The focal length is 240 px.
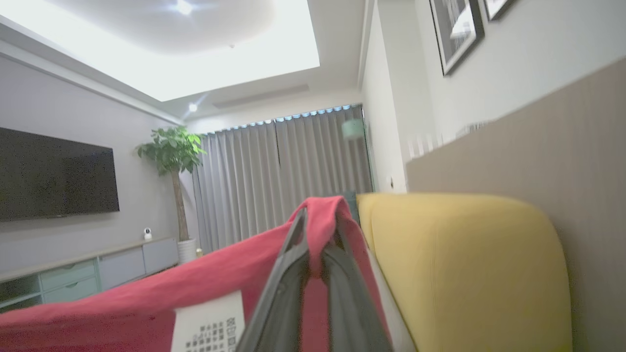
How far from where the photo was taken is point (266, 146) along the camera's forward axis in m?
3.992

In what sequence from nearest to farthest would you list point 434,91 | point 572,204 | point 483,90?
point 572,204
point 483,90
point 434,91

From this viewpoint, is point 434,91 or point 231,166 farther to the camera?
point 231,166

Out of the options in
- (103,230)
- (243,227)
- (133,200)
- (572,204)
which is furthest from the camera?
(243,227)

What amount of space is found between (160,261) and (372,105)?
310.2 centimetres

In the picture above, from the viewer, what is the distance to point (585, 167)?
17.09 inches

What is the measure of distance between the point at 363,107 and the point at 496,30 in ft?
9.353

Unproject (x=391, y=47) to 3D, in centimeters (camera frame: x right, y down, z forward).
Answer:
(60.8, -114.7, 184.7)

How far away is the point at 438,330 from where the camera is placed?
0.529 m

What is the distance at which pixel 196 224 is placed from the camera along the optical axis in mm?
4100

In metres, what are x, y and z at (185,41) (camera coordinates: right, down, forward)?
(-1.322, -1.592, 2.443)

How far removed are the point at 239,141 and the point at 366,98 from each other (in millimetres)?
2145

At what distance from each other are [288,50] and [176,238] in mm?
2699

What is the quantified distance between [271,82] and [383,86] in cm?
189.0

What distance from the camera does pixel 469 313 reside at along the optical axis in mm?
502

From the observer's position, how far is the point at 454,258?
0.512 m

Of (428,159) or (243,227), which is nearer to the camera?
(428,159)

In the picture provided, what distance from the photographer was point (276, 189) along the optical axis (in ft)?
13.028

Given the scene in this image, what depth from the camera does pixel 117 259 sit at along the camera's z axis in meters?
2.259

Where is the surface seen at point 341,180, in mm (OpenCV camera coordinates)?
(446, -245, 3824)

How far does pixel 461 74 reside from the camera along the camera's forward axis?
132.6 cm

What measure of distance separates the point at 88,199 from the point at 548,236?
3.146 m

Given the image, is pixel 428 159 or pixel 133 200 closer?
pixel 428 159
